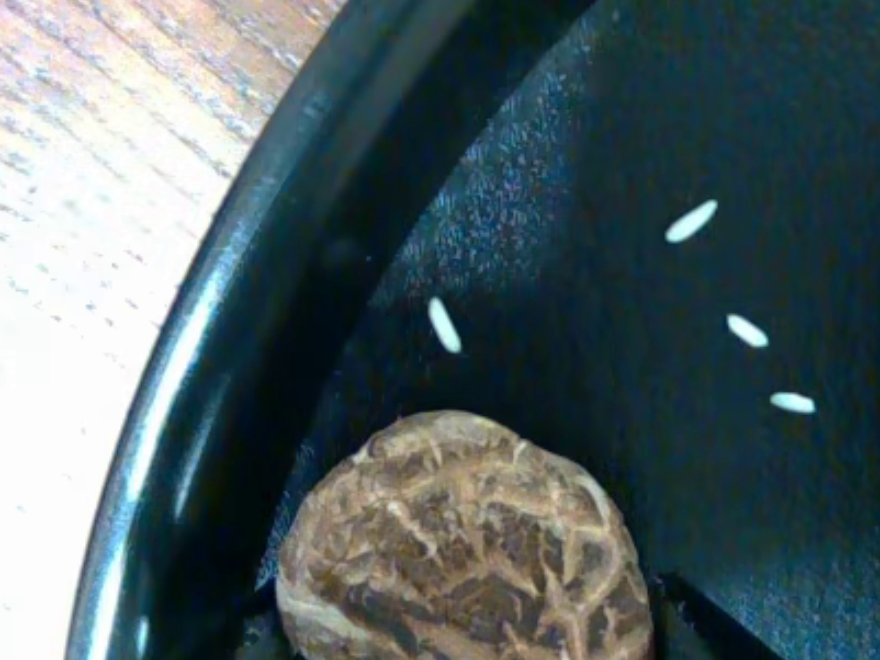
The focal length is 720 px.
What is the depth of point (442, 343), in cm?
8.6
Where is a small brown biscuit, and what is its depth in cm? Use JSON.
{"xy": [470, 569], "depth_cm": 7.4}
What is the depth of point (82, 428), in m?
0.090
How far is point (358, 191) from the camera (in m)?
0.070
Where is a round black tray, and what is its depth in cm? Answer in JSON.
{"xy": [209, 404], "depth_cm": 7.1}
